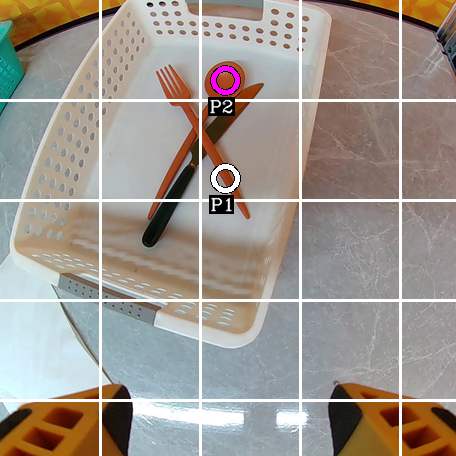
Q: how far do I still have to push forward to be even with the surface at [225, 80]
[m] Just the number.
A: 0.247
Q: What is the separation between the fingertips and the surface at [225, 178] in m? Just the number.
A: 0.202
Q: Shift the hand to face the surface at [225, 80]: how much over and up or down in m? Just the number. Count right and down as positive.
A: -0.001, -0.108
